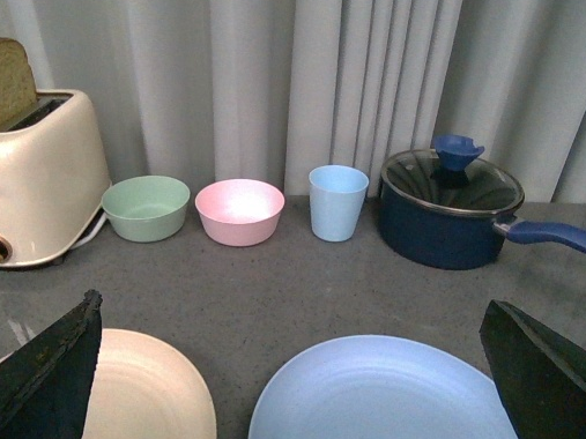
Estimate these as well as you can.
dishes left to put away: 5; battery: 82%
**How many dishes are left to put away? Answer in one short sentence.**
There are 5 dishes left to put away.

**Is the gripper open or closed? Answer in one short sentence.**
The gripper is open.

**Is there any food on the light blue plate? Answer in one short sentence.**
No, the light blue plate is empty.

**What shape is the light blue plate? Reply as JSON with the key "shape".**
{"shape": "round"}

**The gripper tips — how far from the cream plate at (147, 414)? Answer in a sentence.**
The straight-line distance between the gripper tips and the cream plate at (147, 414) is 32 centimetres.

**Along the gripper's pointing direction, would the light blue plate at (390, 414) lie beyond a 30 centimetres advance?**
no

